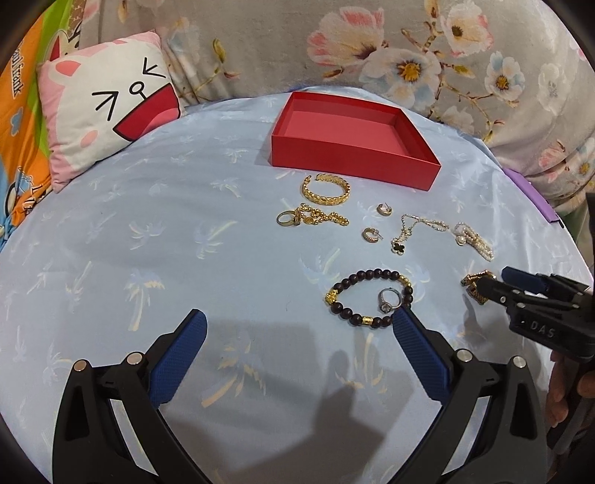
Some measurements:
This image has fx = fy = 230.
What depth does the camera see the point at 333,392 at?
11.9 centimetres
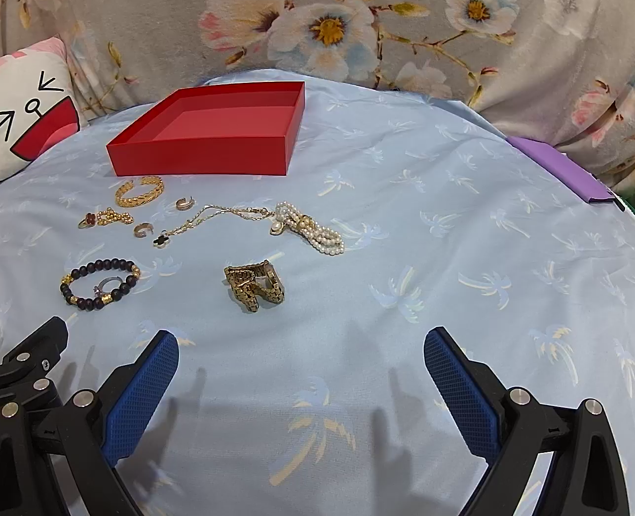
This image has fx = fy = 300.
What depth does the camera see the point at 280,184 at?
32.1 centimetres
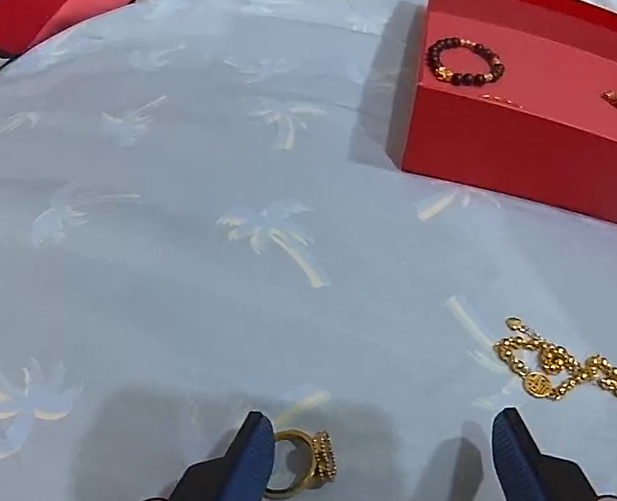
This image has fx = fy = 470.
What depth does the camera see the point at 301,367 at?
14.2 centimetres
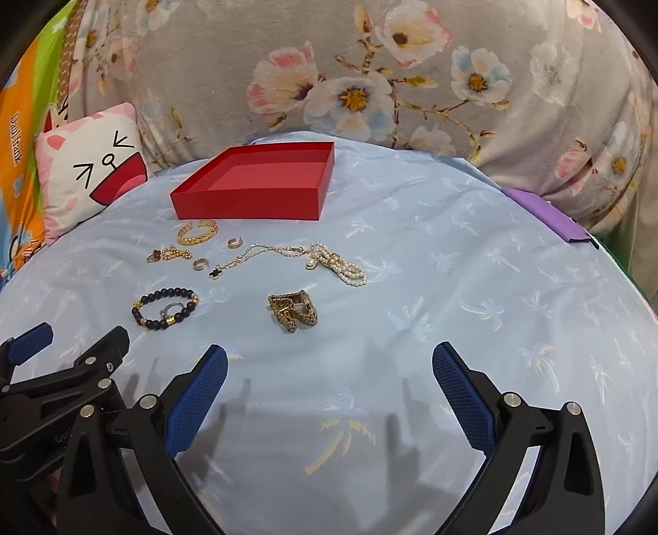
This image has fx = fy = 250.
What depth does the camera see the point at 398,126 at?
53.8 centimetres
